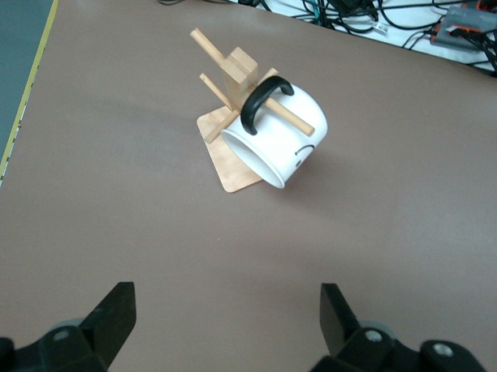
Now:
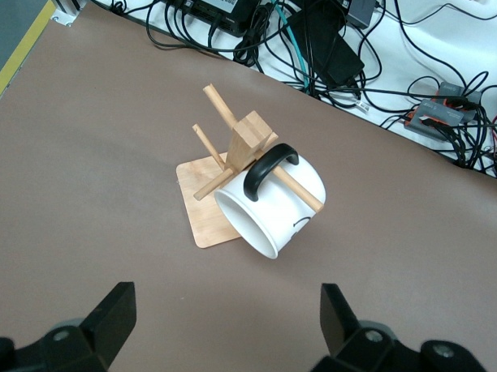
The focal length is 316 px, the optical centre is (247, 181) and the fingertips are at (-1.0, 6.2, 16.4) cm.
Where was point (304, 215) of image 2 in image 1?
[306, 144]
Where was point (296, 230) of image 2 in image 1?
[299, 159]
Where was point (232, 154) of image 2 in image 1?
[231, 94]
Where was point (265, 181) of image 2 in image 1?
[261, 114]
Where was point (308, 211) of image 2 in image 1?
[307, 138]
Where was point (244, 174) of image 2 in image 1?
[244, 112]
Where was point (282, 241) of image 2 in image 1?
[287, 171]
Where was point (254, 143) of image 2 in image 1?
[241, 78]
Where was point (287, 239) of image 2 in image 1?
[293, 169]
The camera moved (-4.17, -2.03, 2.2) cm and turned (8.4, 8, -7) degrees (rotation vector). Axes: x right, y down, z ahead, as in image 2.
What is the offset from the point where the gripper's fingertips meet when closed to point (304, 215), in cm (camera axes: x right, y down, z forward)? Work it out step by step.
In image 1: (306, 144)
Lens distortion: small
Without the rotation = (306, 144) rotated by (-8.4, -8, 7) degrees = (262, 195)
Shift in x = 262 - 304 = -42 px
Pixels from centre = 262 - 247 = 15 px
Depth = (focal length * move right - pixels from centre * move ahead) / shift = (316 * (-4.17) - 15 * 2.2) / (-42) = (-1317.72 - 33) / (-42) = -1350.72 / (-42) = 32.2 cm
Right of the camera = (x - centre x) * depth / focal length = (304 - 247) * 32.2 / 316 = 5.8 cm
Down from the camera = (y - centre y) * depth / focal length = (215 - 181) * 32.2 / 316 = 3.5 cm
Offset = (right, down, depth) - fingertips = (5.8, 3.5, 32.2) - (-1.0, 6.2, 16.4) = (6.8, -2.7, 15.8) cm
Would the fingertips close on that exact spot? no
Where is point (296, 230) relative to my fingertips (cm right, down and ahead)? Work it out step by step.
In image 1: (299, 159)
Lens distortion: small
Without the rotation = (299, 159) rotated by (-8.4, -8, 7) degrees = (254, 209)
Shift in x = 254 - 296 = -42 px
Pixels from centre = 254 - 247 = 7 px
Depth = (focal length * move right - pixels from centre * move ahead) / shift = (316 * (-4.17) - 7 * 2.2) / (-42) = (-1317.72 - 15.4) / (-42) = -1333.12 / (-42) = 31.7 cm
Right of the camera = (x - centre x) * depth / focal length = (296 - 247) * 31.7 / 316 = 4.9 cm
Down from the camera = (y - centre y) * depth / focal length = (230 - 181) * 31.7 / 316 = 4.9 cm
Offset = (right, down, depth) - fingertips = (4.9, 4.9, 31.7) - (-1.0, 6.2, 16.4) = (5.9, -1.3, 15.3) cm
Would the fingertips close on that exact spot? no
